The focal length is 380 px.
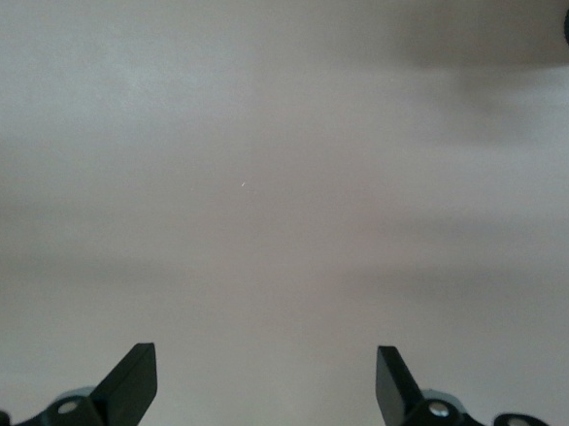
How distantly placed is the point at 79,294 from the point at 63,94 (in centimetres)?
30.0

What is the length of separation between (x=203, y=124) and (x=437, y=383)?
0.536 metres

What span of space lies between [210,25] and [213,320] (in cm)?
42.6

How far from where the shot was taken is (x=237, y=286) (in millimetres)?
574

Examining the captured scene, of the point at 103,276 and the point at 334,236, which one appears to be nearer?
the point at 334,236

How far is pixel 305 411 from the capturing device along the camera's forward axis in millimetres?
614

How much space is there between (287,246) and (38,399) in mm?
506

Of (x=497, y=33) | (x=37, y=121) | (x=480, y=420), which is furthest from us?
(x=480, y=420)

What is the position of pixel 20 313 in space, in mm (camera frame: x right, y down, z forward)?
(-422, 162, 605)

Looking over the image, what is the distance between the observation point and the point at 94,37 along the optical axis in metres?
0.512

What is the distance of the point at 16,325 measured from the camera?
610 mm

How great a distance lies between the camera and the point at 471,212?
20.82 inches

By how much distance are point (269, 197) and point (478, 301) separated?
35.1 centimetres

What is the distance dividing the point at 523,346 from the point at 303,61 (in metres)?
0.540

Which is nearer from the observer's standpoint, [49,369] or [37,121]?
[37,121]

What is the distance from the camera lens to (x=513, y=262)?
0.540m

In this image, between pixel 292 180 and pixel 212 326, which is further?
pixel 212 326

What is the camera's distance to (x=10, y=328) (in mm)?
612

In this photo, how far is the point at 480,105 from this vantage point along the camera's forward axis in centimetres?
49.9

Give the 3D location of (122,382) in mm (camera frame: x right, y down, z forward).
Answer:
(-52, 55, 121)

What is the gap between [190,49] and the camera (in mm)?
508

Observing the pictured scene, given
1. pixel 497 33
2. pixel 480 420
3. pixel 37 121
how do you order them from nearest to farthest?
pixel 497 33 → pixel 37 121 → pixel 480 420

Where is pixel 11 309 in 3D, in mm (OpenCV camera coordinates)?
(-436, 154, 604)
